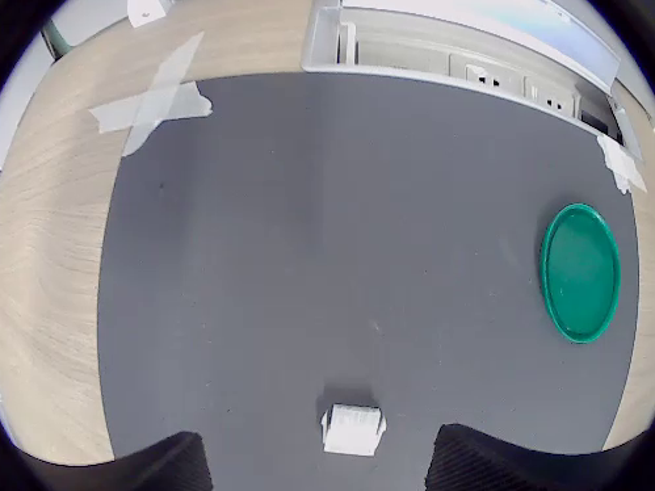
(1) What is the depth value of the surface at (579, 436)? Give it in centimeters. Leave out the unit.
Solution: 14.8
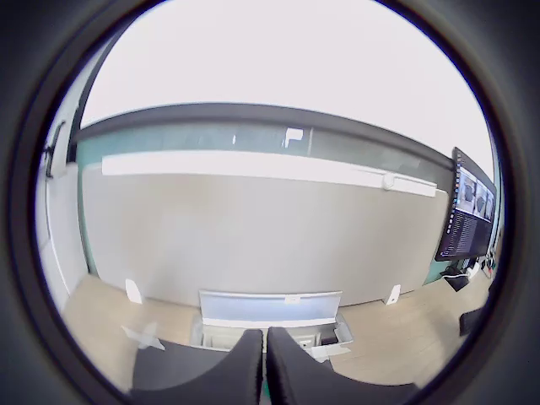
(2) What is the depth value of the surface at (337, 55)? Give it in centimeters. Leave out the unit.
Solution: 33.1
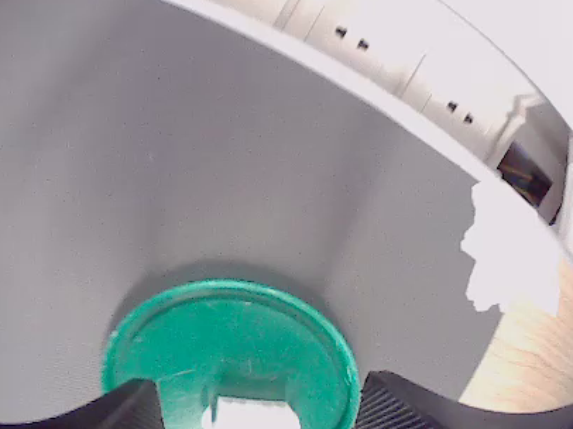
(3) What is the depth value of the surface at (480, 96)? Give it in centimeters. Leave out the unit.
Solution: 22.9
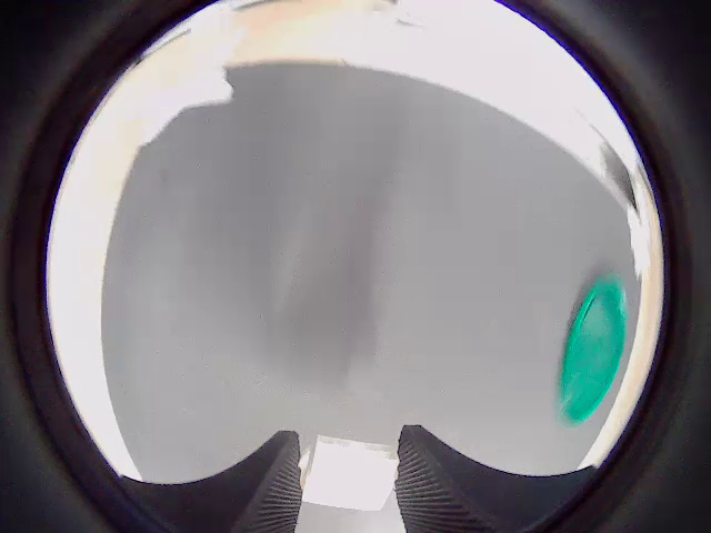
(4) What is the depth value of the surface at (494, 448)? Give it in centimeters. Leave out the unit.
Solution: 11.2
